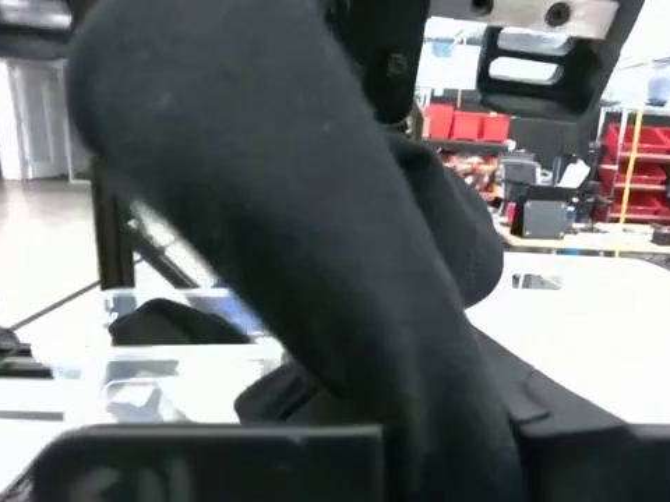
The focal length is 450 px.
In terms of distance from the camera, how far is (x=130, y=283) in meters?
0.654

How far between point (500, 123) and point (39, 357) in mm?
2243

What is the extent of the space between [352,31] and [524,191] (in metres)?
2.234

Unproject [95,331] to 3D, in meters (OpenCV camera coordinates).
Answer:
(-0.295, 0.100, 0.585)

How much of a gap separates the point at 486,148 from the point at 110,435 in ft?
7.881

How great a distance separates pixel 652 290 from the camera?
564mm

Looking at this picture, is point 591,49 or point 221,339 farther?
point 221,339

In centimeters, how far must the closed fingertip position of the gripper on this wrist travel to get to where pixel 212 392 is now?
43.6

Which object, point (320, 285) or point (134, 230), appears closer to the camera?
point (320, 285)

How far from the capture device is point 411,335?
0.061 m

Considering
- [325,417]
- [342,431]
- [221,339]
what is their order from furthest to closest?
1. [221,339]
2. [325,417]
3. [342,431]

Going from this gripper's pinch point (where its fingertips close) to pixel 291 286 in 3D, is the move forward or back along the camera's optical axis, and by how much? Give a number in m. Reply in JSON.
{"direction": "back", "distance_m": 0.046}

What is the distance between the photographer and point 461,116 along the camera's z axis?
2221mm

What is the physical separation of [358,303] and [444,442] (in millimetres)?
22

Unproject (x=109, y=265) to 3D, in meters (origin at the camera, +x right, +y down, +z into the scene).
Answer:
(-0.307, 0.020, 0.646)

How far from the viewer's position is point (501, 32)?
0.125 metres

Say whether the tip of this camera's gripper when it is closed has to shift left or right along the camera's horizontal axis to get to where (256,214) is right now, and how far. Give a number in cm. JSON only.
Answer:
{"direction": "left", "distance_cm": 3.1}

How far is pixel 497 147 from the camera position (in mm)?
2252

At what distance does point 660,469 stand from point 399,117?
10.2 centimetres

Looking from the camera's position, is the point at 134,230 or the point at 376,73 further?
the point at 134,230

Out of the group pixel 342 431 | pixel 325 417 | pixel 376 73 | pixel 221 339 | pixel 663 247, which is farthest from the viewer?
pixel 663 247

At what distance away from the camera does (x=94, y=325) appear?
1.933ft

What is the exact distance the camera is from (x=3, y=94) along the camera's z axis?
177.33 inches

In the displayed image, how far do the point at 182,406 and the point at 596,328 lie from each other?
1.823 feet

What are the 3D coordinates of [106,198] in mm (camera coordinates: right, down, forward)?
(-300, -69, 625)

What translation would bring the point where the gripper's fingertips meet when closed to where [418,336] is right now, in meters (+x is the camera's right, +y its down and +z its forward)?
(-0.009, -0.007, -0.046)

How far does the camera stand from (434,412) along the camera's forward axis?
0.060m
